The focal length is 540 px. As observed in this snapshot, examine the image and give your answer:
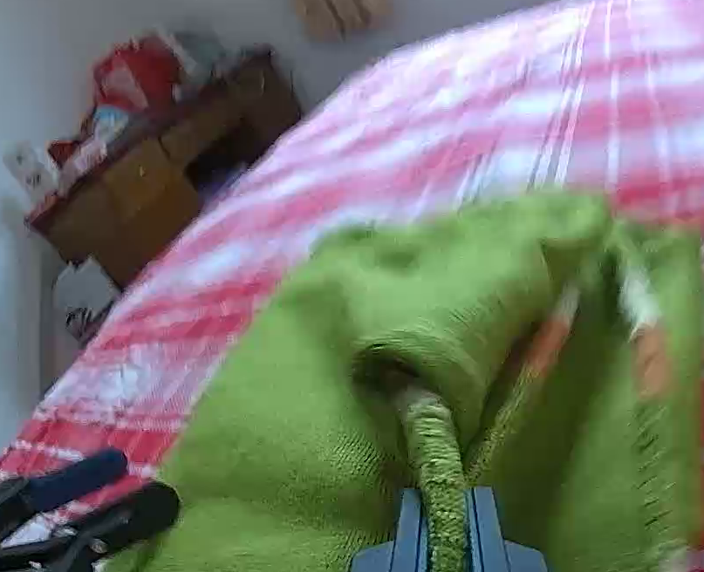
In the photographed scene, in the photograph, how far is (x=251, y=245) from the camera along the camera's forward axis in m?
0.56

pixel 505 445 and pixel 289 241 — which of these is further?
pixel 289 241

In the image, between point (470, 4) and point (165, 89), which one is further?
point (165, 89)

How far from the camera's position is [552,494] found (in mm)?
142

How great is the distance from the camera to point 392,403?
154 millimetres

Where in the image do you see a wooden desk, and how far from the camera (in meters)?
(156, 173), 1.759 meters

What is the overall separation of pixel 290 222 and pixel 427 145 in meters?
0.16

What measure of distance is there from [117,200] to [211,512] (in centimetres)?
167.7

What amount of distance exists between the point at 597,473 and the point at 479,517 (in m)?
0.06

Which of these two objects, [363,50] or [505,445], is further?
[363,50]

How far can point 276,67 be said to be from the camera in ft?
7.57

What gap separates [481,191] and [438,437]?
0.28m

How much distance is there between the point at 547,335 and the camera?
17.4 centimetres

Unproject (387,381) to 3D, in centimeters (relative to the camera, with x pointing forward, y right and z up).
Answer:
(16.0, 1.1, -2.9)

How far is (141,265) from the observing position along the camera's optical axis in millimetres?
1747

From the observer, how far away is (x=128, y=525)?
0.536ft

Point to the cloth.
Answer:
[347,374]

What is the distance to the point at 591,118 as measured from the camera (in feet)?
1.34

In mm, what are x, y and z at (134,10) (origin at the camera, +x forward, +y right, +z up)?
(2312, -1144, 1422)
